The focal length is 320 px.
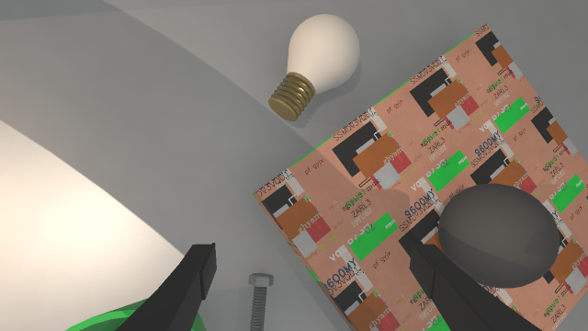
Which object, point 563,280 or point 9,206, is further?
point 563,280

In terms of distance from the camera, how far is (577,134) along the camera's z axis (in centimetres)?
32.7

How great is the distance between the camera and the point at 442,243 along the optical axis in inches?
8.43

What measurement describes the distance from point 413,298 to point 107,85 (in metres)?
0.27

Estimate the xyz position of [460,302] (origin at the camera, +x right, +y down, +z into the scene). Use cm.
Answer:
(4.7, 3.8, 9.0)

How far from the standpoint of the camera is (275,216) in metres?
0.22

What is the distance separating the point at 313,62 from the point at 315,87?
0.02 metres

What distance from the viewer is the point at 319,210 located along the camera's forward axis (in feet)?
0.73

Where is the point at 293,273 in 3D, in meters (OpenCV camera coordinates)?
(0.000, 0.082, 0.245)

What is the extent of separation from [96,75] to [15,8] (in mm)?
72

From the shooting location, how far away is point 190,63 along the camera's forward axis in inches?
9.93

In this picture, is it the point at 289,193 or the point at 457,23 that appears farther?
the point at 457,23

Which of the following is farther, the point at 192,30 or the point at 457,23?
the point at 457,23

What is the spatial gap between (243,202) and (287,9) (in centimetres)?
16.9

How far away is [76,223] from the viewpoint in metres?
0.22

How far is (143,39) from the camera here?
247mm

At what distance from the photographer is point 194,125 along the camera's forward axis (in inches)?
9.68
